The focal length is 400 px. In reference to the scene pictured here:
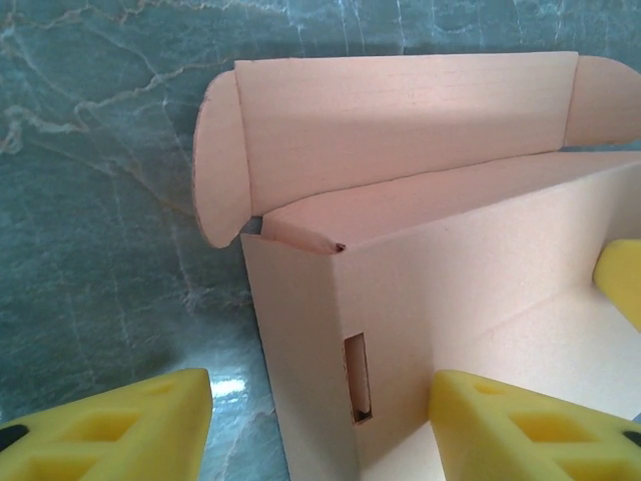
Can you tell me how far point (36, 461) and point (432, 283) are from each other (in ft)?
0.25

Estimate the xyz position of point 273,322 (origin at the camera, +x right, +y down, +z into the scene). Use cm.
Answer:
(-1.1, 2.1, 10.0)

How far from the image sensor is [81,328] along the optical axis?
3.59 inches

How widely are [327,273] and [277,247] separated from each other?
1.9 cm

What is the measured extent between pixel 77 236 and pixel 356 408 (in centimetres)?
7.2

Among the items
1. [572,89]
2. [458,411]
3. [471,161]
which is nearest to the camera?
[458,411]

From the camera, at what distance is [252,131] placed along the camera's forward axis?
0.323 feet

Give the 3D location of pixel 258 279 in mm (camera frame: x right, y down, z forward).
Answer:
(-15, 10, 102)

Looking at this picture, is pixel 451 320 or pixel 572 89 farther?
pixel 572 89

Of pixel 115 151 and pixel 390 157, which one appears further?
pixel 390 157

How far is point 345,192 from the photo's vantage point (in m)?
0.11

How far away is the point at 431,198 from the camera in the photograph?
10.1 cm

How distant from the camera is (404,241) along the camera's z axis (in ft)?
0.26

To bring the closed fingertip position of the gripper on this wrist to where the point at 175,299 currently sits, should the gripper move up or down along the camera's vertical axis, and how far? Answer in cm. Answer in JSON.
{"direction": "up", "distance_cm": 2.0}

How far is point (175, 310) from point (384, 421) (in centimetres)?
5.8

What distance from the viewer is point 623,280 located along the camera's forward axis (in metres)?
0.12

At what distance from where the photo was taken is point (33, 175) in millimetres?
83

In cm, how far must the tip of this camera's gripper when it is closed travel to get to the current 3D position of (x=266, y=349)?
2.3

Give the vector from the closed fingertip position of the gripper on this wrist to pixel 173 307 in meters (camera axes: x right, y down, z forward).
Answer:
(-0.038, -0.018, 0.008)

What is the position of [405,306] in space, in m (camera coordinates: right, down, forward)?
(0.019, 0.014, 0.082)

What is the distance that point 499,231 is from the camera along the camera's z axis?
9.5 cm

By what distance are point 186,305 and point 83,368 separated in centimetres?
2.7

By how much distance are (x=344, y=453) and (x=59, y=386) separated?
67mm

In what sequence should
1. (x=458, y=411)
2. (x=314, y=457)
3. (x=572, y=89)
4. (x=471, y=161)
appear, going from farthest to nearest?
1. (x=572, y=89)
2. (x=471, y=161)
3. (x=314, y=457)
4. (x=458, y=411)

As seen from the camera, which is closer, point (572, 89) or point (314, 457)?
point (314, 457)

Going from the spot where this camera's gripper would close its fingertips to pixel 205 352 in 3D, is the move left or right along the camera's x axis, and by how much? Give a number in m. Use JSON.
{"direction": "left", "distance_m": 0.031}

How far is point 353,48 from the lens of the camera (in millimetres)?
116
